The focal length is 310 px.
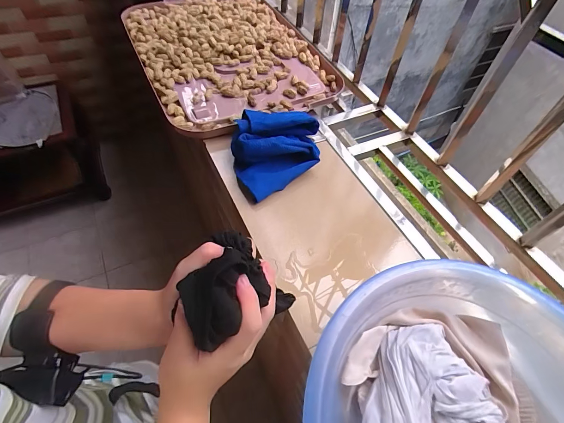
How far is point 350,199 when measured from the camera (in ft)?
3.418

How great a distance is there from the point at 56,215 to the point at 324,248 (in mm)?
1450

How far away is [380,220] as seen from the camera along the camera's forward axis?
1048 millimetres

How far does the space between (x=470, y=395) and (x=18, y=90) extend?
199.0 cm

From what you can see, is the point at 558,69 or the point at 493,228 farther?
the point at 558,69

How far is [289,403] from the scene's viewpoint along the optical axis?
1163mm

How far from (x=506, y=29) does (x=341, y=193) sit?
60.1 cm

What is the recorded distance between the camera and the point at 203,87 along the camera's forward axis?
72.2cm

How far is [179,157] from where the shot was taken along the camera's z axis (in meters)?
1.899

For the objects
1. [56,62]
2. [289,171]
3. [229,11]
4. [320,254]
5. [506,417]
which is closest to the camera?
[506,417]

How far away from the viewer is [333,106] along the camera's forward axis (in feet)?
2.399

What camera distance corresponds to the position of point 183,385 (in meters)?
0.253

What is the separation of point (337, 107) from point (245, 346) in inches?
24.36

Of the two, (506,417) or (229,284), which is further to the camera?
(506,417)

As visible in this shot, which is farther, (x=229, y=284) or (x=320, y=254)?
(x=320, y=254)

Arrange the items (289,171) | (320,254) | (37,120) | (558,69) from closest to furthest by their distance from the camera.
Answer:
(289,171), (558,69), (320,254), (37,120)

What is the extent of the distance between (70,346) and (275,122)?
451 mm

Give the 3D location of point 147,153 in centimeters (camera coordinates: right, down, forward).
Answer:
(-81.8, -35.8, 194.1)

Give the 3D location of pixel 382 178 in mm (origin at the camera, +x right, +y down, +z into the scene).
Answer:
(226, -75, 699)

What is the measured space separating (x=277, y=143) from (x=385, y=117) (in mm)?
359

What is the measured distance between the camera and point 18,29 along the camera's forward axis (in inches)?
60.24

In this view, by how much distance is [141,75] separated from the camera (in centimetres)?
172.8

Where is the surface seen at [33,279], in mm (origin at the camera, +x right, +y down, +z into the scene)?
(-256, 70, 336)
